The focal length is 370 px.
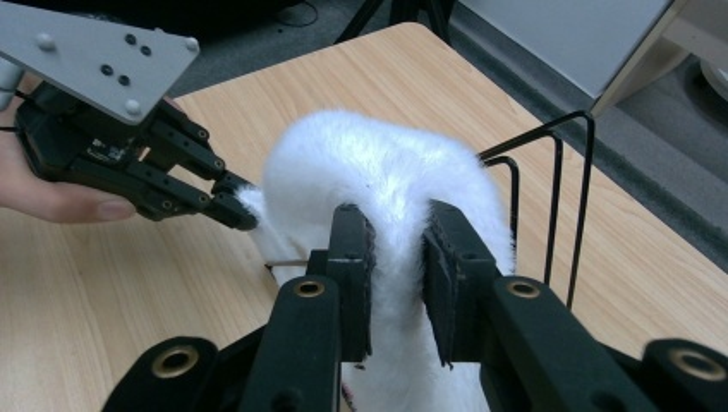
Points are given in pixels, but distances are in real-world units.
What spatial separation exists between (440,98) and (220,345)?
13.82 inches

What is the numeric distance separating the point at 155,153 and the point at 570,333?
25.3 centimetres

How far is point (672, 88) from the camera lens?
56.58 inches

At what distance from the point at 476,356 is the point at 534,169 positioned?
364mm

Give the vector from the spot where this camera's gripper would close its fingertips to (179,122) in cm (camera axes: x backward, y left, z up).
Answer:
(-12.1, 12.4, 5.9)

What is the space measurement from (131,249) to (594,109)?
1.452 meters

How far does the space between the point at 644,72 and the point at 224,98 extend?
145.1 centimetres

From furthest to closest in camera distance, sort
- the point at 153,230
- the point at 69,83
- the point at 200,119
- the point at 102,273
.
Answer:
the point at 200,119 → the point at 153,230 → the point at 102,273 → the point at 69,83

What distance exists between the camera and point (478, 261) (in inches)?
2.92

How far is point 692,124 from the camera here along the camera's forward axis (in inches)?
52.36

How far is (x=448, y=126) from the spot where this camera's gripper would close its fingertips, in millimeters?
337

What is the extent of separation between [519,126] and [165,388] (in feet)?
1.477

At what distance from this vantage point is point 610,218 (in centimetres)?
36.9

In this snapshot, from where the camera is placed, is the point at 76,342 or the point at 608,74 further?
the point at 608,74

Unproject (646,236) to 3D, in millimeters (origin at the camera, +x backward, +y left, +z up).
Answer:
(-361, -276, -30)

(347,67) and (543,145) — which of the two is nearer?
(543,145)

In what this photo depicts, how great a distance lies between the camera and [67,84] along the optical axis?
145mm

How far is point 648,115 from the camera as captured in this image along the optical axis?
1.343 m

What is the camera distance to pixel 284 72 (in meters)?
0.453

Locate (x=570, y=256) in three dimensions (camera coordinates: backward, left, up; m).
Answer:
(-0.341, -0.190, -0.047)

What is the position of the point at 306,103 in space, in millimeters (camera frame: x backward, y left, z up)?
(-428, 65, 117)

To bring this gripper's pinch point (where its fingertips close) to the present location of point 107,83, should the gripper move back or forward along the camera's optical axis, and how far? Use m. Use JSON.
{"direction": "forward", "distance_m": 0.042}

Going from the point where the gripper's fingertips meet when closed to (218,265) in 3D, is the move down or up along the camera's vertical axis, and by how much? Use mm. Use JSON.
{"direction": "down", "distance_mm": 44}

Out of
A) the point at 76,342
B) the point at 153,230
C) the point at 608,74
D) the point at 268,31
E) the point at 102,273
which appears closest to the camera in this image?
the point at 76,342

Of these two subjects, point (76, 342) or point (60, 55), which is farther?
point (76, 342)

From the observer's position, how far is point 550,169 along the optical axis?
400mm

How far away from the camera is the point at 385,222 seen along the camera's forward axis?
10.1 cm
